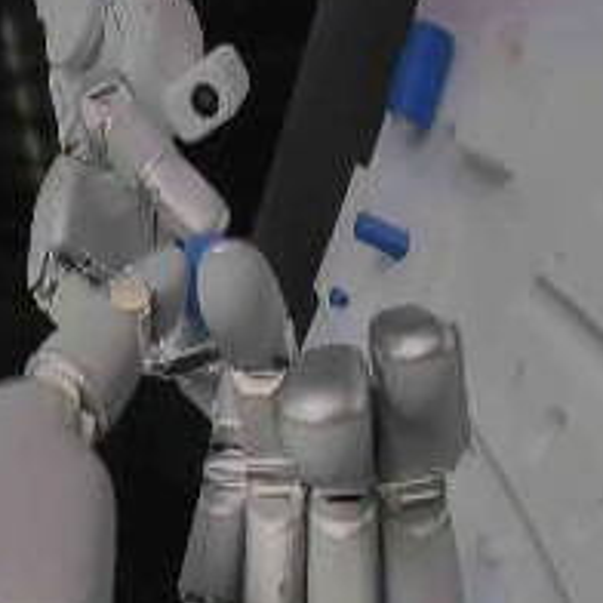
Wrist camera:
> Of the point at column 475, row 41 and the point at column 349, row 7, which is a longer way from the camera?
point at column 349, row 7
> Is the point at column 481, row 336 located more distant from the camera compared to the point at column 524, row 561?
Yep.
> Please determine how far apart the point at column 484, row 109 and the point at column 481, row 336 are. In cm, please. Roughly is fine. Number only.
10
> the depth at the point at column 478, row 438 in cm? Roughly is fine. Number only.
21
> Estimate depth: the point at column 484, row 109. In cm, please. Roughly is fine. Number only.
24
